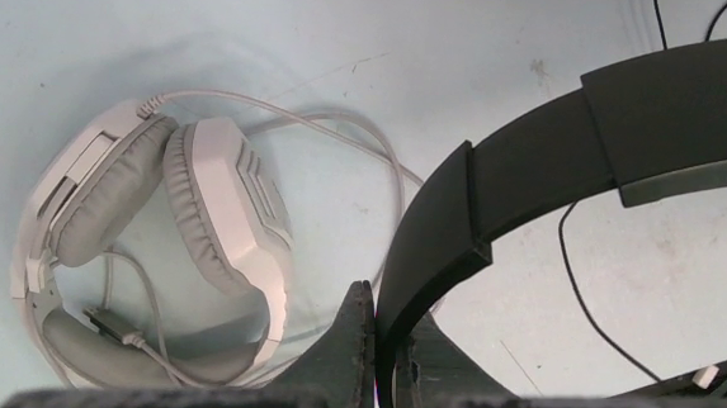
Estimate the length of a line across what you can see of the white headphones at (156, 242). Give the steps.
Physical size ≈ 16.4 cm
Edges: (18, 242), (291, 242)
Size in pixels = 291 - 18 = 273 px
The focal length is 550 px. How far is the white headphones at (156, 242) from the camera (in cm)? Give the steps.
Depth = focal length * physical size / size in pixels = 550 * 16.4 / 273 = 33.0 cm
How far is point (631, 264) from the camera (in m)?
0.43
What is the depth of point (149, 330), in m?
0.42
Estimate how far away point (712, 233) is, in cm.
42.7
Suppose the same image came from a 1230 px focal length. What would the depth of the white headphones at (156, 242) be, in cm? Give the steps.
Depth = focal length * physical size / size in pixels = 1230 * 16.4 / 273 = 73.9 cm
